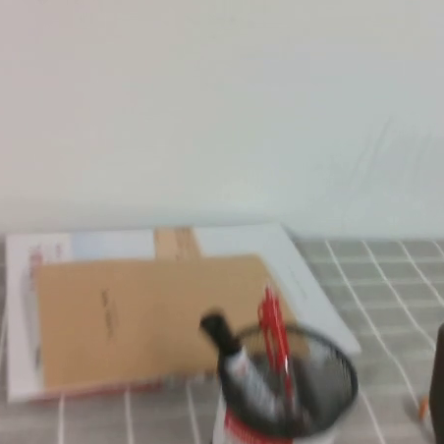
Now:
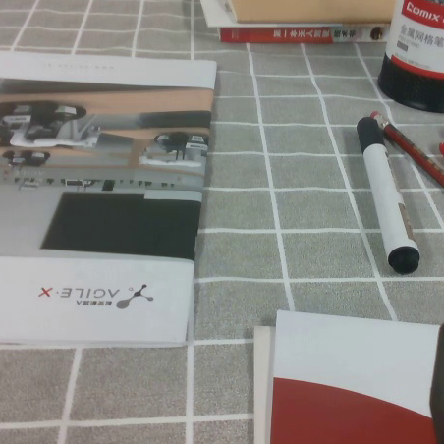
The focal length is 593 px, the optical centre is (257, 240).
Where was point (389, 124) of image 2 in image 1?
out of view
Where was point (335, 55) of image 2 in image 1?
[163, 412]
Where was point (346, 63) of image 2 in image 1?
[174, 424]
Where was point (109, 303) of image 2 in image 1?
out of view
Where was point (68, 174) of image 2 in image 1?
out of view
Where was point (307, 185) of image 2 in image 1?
out of view
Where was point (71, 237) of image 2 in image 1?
out of view
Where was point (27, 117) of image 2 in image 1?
out of view
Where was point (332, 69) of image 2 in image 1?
[157, 442]
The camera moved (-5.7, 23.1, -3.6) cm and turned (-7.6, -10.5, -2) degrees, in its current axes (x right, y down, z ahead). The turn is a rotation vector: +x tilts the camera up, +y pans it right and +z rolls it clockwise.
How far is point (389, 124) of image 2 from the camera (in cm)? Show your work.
In image 1: out of view, so can't triangulate
Depth ≈ 42.3 cm
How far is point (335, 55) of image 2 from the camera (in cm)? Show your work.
In image 1: (163, 412)
Lens distortion: small
Without the rotation = (163, 412) rotated by (7.6, 10.5, 2) degrees = (269, 326)
Parallax in y = 326 − 55 = 271 px
Pixels from centre = 326 − 240 = 86 px
Depth = (focal length × move down − pixels from centre × move ahead) / parallax = (593 × 23.1 − 86 × (-3.6)) / 271 = (13698.3 − (-309.6)) / 271 = 14007.9 / 271 = 51.7 cm
